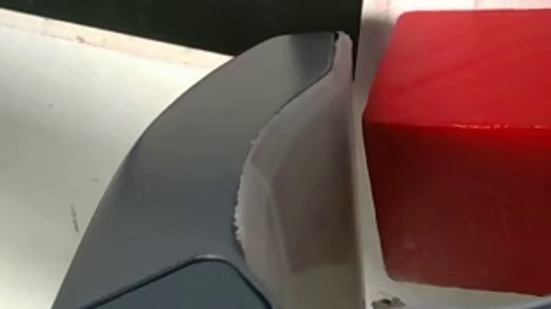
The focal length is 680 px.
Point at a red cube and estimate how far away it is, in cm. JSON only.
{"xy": [492, 143], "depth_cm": 11.0}
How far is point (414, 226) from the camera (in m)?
0.125
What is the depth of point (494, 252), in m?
0.123
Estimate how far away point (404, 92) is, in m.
0.119
